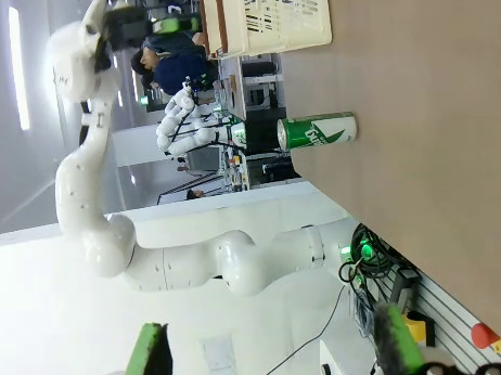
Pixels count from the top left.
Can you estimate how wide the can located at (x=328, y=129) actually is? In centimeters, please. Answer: Around 4.8 cm
